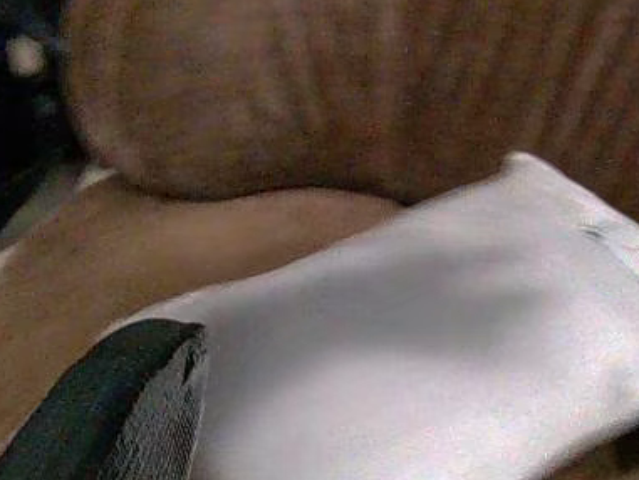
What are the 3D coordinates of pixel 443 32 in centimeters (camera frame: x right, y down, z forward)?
(11.5, -19.1, 63.7)

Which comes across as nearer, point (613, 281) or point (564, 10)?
point (613, 281)

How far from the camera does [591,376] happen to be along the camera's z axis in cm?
41.7

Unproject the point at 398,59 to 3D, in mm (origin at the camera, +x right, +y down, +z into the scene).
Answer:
(75, -171, 661)

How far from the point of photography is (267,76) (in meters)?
0.668

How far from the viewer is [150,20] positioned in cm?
63.0

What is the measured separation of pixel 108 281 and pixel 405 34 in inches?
13.91

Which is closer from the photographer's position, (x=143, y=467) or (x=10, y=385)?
(x=143, y=467)

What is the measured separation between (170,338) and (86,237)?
61.3 cm

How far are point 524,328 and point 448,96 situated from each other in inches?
11.67

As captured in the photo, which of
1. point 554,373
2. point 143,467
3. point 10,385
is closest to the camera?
point 143,467

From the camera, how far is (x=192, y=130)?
0.675 metres

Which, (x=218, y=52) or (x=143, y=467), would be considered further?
(x=218, y=52)

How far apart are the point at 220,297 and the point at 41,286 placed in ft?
0.833

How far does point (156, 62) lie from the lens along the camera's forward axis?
0.641 m

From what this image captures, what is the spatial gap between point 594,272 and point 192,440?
421mm

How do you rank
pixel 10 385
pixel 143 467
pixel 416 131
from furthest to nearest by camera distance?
1. pixel 416 131
2. pixel 10 385
3. pixel 143 467

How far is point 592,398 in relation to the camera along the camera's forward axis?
41.2 cm

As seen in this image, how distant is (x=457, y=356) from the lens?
410 mm

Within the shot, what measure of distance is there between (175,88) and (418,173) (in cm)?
25.1

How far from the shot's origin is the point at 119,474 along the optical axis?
7.1cm

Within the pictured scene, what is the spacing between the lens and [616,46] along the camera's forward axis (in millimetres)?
565

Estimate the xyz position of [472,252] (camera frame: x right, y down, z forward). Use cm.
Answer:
(10.6, 0.9, 47.1)
